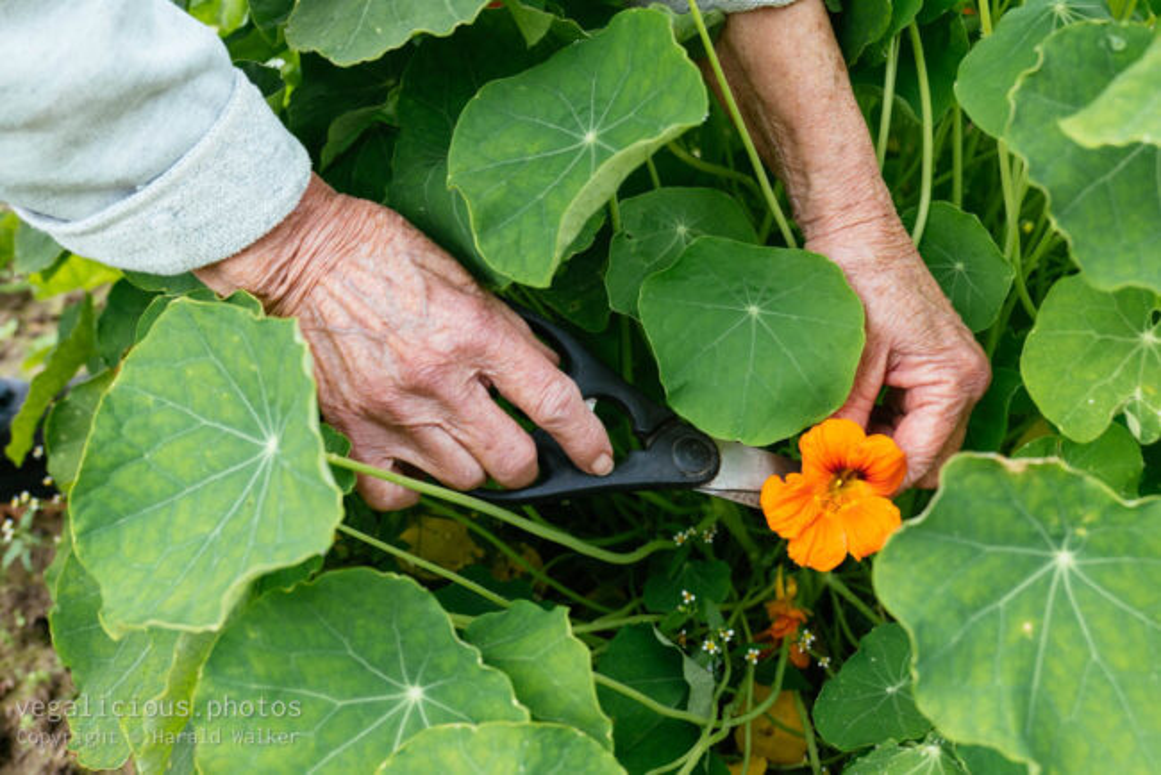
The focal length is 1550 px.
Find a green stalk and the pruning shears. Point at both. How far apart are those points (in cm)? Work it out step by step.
Green stalk: at (502, 513), depth ≈ 63.7 cm
Pruning shears: at (654, 434), depth ≈ 67.1 cm
Difference across the image ≈ 7.1 cm
Depth difference = 67.1 − 63.7 = 3.4 cm
Distance = √(difference across the image² + depth difference²) = √(7.1² + 3.4²) = 7.9 cm
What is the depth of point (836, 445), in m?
0.605
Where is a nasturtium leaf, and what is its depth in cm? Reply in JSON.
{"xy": [202, 468], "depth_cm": 58.5}
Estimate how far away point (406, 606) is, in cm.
59.8
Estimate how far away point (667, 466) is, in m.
0.662
